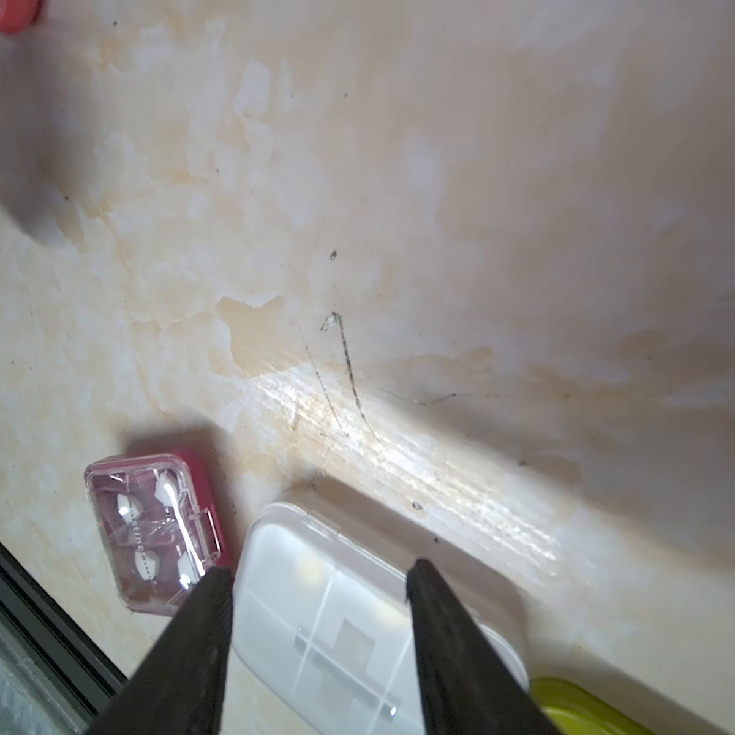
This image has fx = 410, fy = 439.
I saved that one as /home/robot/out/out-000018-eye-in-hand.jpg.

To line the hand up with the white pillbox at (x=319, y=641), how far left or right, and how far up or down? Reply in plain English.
0.2 cm to the left and 5.8 cm down to line up with the white pillbox at (x=319, y=641).
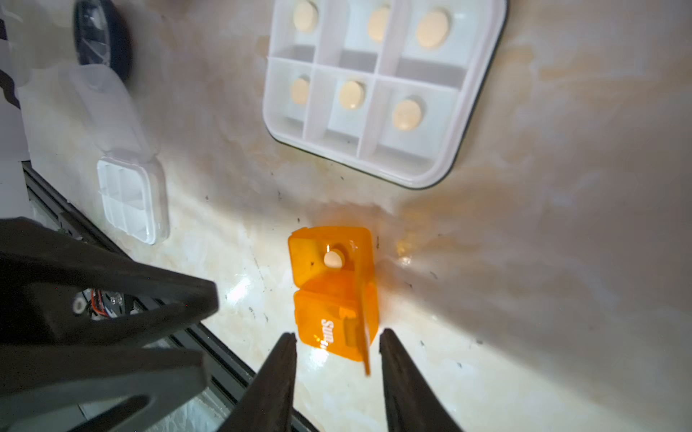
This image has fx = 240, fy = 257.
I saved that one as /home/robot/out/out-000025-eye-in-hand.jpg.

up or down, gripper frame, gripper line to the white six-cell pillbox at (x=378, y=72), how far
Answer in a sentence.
Jog 9.1 cm up.
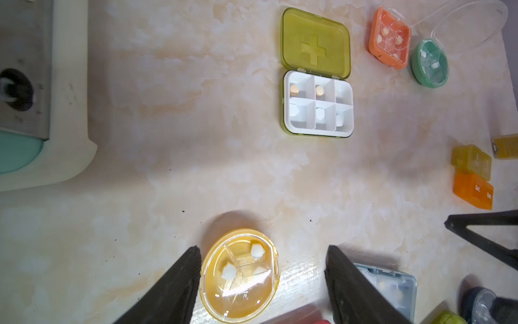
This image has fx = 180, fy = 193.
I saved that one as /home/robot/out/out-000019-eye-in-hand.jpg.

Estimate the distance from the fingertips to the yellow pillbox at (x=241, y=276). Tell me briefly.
9.4 cm away.
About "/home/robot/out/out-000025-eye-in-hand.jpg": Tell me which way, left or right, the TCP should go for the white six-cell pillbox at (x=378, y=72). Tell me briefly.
Right.
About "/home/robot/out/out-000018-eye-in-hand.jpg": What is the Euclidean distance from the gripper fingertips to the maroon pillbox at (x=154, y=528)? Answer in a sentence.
The gap is 11.1 cm.
